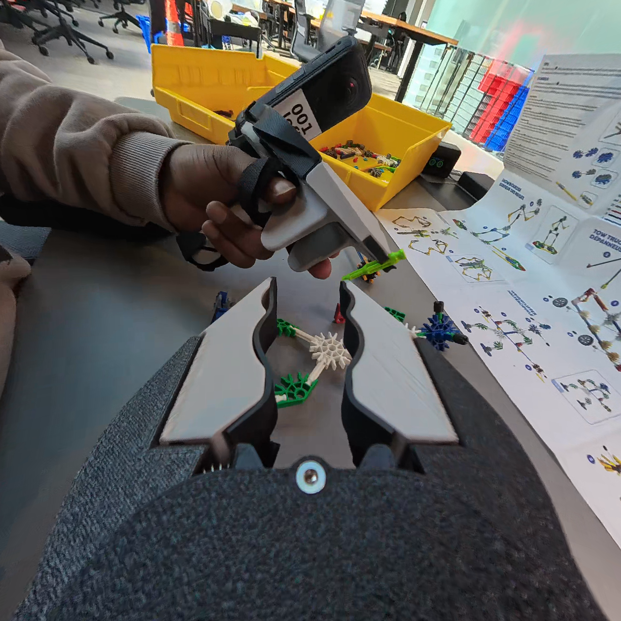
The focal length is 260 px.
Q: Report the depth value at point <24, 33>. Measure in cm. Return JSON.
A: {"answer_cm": 289}
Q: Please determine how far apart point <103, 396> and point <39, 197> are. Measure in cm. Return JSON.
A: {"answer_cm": 19}
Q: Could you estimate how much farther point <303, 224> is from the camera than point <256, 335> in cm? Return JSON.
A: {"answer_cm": 6}
